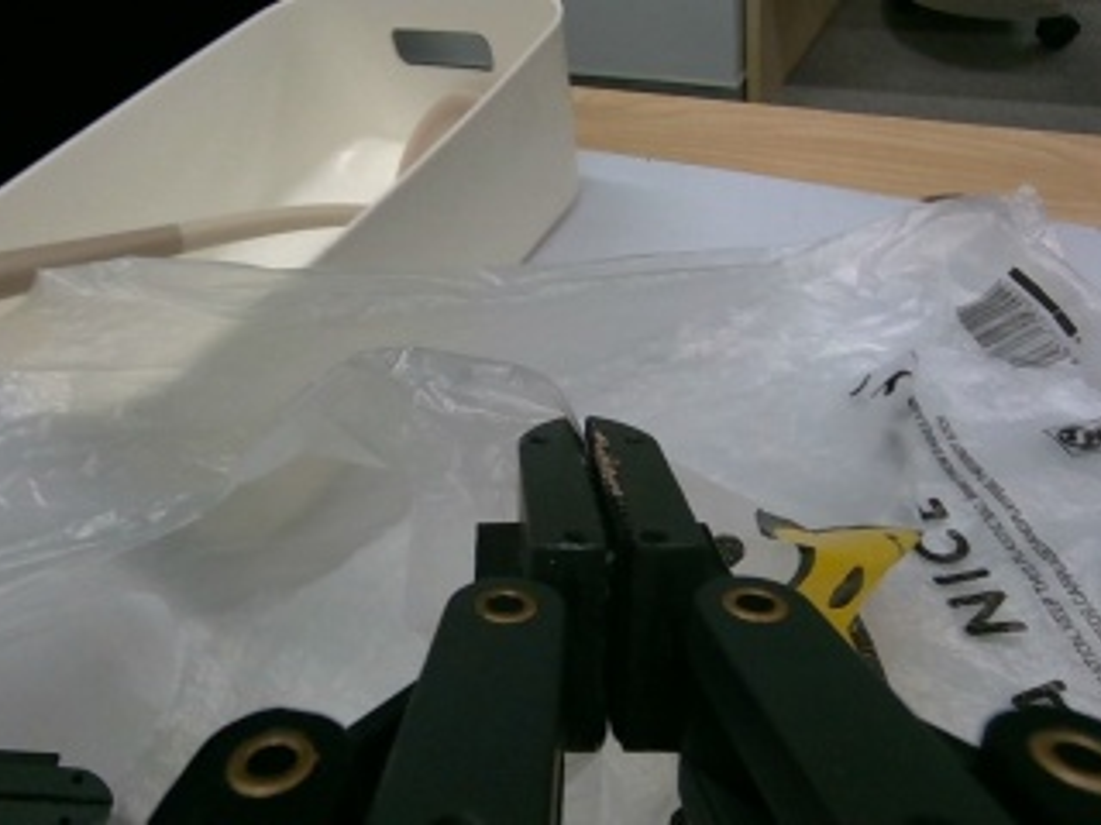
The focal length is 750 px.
To grasp the barcode label @ (1016, 324), the gripper must open about 1.3 inches.
The z-distance from the camera to the barcode label @ (1016, 324) is 10.3 inches.
